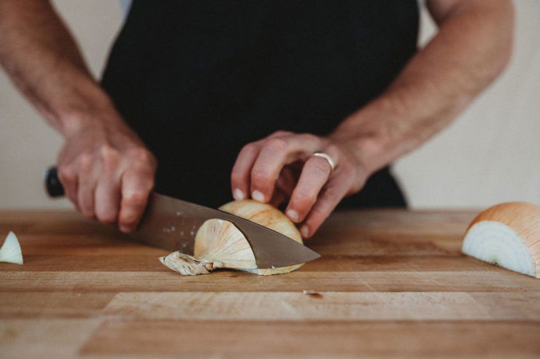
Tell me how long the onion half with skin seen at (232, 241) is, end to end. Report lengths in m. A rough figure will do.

0.11

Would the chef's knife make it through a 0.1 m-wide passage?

yes

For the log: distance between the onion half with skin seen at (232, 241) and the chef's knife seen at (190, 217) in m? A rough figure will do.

0.08

